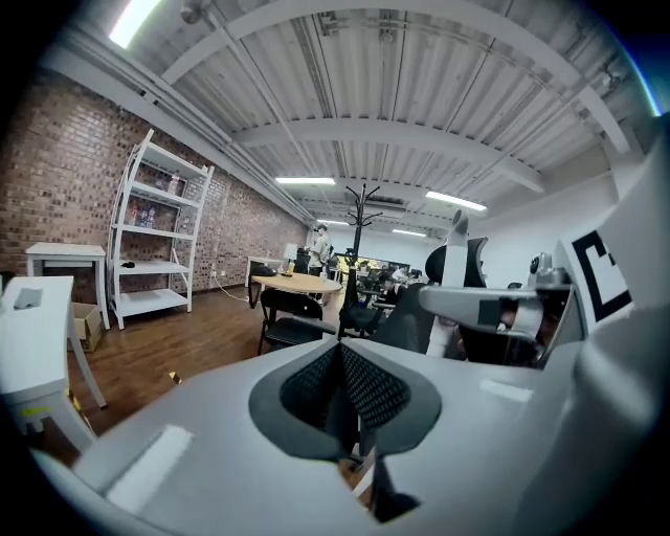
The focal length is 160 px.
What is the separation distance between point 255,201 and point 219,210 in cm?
106.6

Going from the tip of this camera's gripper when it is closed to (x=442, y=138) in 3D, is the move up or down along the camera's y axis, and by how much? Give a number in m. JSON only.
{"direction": "up", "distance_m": 1.685}

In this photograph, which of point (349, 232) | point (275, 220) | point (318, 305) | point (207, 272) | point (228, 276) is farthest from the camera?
point (349, 232)

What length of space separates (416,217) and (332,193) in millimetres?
2733

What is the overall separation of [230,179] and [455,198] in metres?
4.056

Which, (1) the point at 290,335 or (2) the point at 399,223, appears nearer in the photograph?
(1) the point at 290,335

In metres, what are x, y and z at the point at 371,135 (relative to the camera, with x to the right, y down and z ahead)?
(0.455, -1.643, 1.652)

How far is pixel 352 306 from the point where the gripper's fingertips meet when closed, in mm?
1560

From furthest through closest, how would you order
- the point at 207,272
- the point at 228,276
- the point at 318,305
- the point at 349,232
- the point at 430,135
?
the point at 349,232
the point at 228,276
the point at 207,272
the point at 430,135
the point at 318,305

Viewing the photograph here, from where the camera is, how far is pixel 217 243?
2519 millimetres

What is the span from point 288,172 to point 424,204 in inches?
144.86

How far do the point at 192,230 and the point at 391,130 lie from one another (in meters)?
3.233

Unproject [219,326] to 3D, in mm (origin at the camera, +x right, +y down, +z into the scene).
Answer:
(-1379, 734, 1563)

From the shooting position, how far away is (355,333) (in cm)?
194.8

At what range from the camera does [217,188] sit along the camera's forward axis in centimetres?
226.6

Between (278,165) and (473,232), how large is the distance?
17.159 ft

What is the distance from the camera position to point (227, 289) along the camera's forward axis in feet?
9.482

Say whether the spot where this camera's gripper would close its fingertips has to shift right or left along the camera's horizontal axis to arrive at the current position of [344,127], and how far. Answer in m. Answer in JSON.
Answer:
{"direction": "right", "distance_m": 0.120}

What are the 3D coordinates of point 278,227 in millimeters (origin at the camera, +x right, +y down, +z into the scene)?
(-1665, -1097, 4464)

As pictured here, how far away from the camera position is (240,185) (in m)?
2.770

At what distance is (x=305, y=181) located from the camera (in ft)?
8.619

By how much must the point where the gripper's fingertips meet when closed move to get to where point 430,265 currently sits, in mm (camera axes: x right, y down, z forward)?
(399, -50, 503)

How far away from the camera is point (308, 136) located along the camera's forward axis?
5.953 ft

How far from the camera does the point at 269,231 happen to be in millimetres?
4044

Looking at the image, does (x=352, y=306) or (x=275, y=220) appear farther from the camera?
(x=275, y=220)

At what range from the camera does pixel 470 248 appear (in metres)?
0.375

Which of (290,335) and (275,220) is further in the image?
(275,220)
